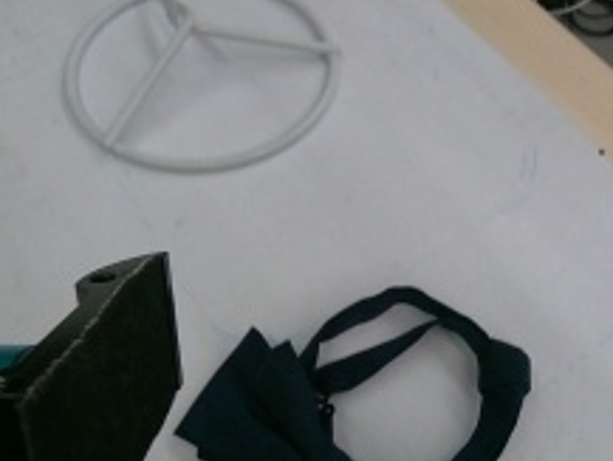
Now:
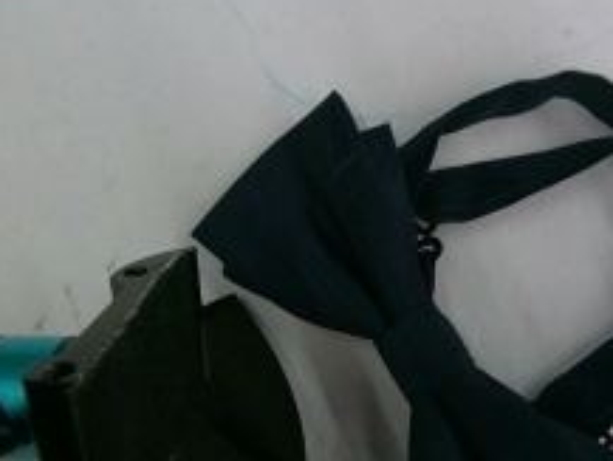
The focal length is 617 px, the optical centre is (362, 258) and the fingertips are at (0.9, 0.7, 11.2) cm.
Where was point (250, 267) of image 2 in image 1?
[215, 447]
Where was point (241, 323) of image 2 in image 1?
out of view
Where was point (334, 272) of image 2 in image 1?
[267, 436]
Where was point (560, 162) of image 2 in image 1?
[403, 342]
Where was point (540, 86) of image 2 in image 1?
[379, 299]
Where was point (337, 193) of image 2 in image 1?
[261, 387]
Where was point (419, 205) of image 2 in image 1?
[316, 384]
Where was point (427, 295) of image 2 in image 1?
[328, 437]
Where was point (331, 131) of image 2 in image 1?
[254, 351]
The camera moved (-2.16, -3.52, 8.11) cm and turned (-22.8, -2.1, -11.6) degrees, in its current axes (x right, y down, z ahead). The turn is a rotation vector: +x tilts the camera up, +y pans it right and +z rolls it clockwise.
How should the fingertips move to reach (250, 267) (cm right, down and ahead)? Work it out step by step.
In image 1: (215, 447)
Lens distortion: small
With the camera's turn undone = (215, 447) rotated by (22.8, 2.1, 11.6) degrees = (234, 167)
Disparity in y = 167 - 267 = -100 px
Pixels from centre = 167 - 258 = -91 px
Depth = (focal length × move down - pixels from centre × move ahead) / disparity = (617 × (-3.52) - (-91) × 8.11) / (-100) = (-2171.84 - (-738.01)) / (-100) = -1433.83 / (-100) = 14.3 cm
Right of the camera = (x - centre x) × depth / focal length = (250 - 362) × 14.3 / 617 = -2.6 cm
Down from the camera = (y - centre y) × depth / focal length = (267 - 258) × 14.3 / 617 = 0.2 cm
Offset = (right, down, depth) - fingertips = (-2.6, 0.2, 14.3) - (0.9, 0.7, 11.2) = (-3.5, -0.5, 3.1) cm
Between the fingers? no
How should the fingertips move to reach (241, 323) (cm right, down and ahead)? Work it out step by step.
In image 1: out of view, so can't triangulate
Depth ≈ 14.1 cm
Right of the camera = (x - centre x) × depth / focal length = (241 - 362) × 14.1 / 617 = -2.8 cm
Down from the camera = (y - centre y) × depth / focal length = (323 - 258) × 14.1 / 617 = 1.5 cm
Offset = (right, down, depth) - fingertips = (-2.8, 1.5, 14.1) - (0.9, 0.7, 11.2) = (-3.7, 0.8, 2.9) cm
Between the fingers? no
